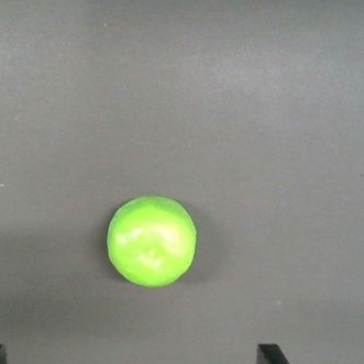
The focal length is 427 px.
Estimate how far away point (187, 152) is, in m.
0.395
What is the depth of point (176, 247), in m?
0.346
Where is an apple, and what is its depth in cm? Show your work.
Location: (151, 241)
Opposite edges: (152, 196), (152, 287)
Size in pixels = 287 - 196 = 91 px
Physical size ≈ 7.7 cm
Distance = focal length * physical size / size in pixels = 427 * 7.7 / 91 = 36.1 cm
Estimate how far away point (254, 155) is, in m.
0.397
